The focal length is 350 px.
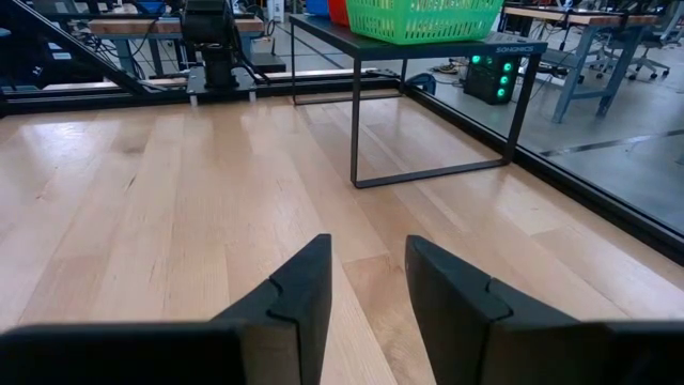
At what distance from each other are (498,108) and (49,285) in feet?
11.266

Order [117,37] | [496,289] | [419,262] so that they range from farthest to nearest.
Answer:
[117,37], [419,262], [496,289]

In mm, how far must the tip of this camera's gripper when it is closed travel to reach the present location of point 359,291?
176

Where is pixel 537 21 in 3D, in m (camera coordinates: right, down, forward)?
(1.865, -1.607, 3.265)

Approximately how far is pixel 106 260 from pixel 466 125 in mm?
511

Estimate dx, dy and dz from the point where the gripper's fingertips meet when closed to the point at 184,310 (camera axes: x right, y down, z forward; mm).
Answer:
(-125, 69, 144)

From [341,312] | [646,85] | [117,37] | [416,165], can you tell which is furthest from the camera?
[646,85]

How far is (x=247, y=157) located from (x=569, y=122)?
3.402m

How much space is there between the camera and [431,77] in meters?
0.747

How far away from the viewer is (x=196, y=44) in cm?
61.3

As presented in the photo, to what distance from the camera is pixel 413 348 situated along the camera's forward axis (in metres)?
0.233

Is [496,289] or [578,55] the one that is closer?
[496,289]

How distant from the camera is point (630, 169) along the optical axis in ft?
7.626

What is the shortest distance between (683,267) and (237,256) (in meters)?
0.392

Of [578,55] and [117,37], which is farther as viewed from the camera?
[578,55]

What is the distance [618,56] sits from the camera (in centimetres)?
331.2

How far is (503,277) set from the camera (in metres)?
0.291

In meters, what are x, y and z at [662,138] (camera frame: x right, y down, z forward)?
(2.606, -0.428, 2.788)

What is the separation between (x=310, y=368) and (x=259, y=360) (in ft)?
0.121

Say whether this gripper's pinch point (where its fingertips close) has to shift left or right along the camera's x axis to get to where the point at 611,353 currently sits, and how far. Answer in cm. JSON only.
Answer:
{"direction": "right", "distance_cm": 1.8}

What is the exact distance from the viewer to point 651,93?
12.594ft

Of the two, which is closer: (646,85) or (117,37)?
(117,37)

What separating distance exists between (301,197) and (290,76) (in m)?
0.437

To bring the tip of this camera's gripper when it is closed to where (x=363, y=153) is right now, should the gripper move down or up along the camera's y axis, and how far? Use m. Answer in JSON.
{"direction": "up", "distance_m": 0.071}

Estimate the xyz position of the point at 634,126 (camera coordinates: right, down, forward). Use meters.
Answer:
(2.551, -0.561, 2.984)

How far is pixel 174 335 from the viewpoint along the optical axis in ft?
0.112

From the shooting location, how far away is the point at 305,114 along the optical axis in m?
0.606
